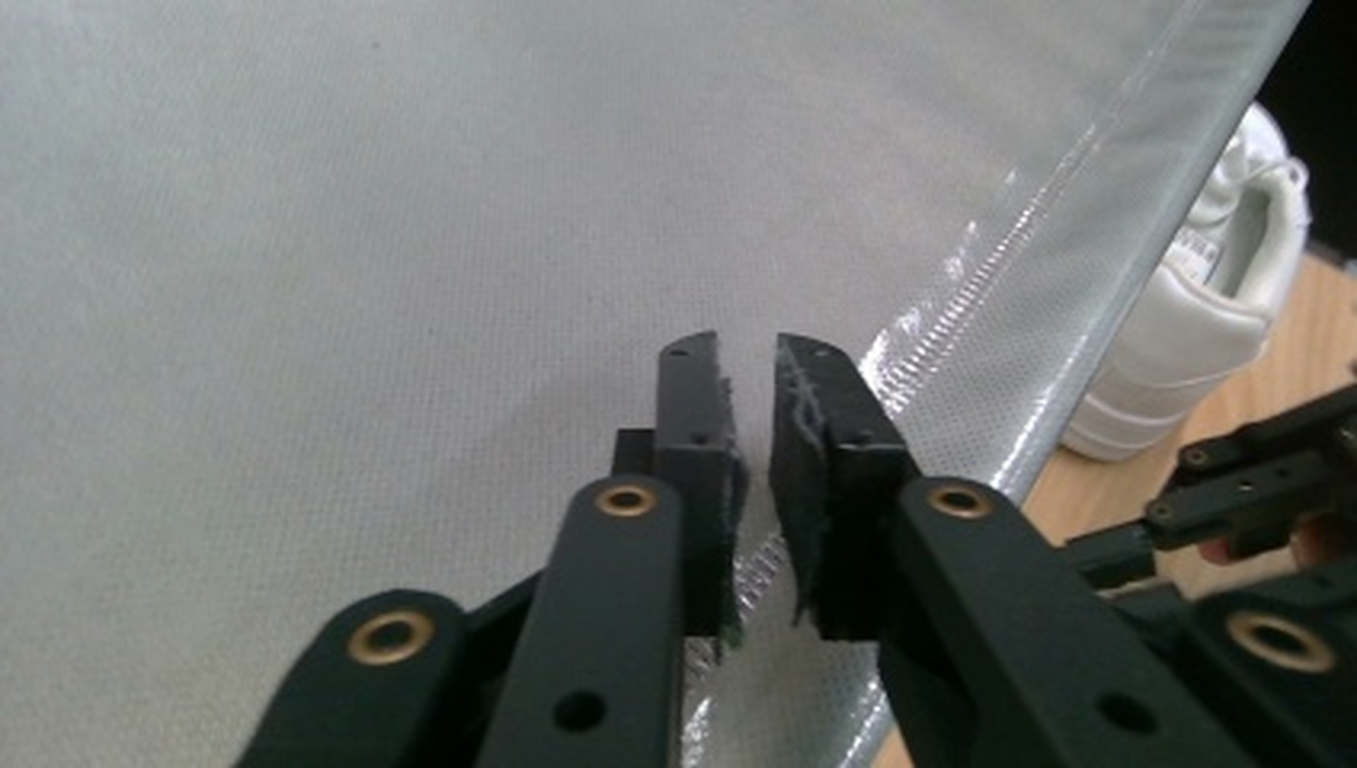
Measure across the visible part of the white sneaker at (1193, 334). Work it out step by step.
Actual span ≈ 15.4 cm
Edge pixels: (1122, 456), (1296, 161)
Span in the image = √((1296 - 1122)² + (456 - 161)²) = 342 px
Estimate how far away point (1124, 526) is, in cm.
22.4
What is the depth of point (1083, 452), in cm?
33.4
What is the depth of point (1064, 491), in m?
0.33
